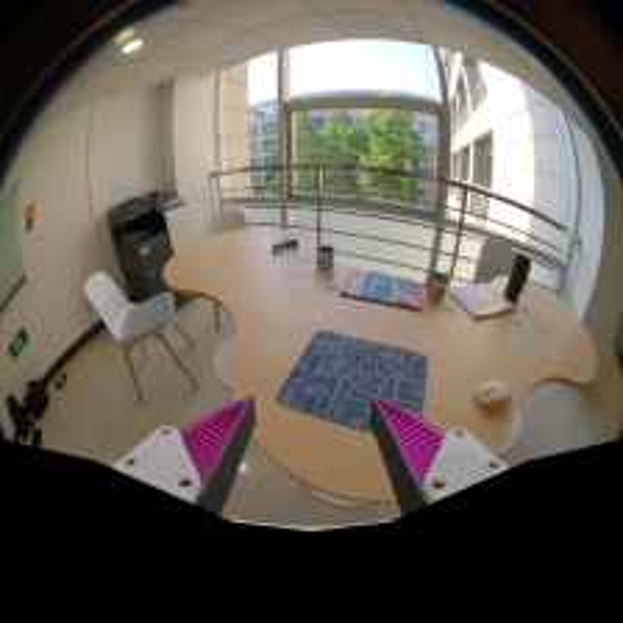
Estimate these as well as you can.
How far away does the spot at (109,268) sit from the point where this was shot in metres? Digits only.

1.79

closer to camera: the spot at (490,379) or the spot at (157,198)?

spot at (490,379)

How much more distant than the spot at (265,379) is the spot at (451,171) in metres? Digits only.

1.02

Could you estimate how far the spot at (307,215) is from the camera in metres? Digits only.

2.41

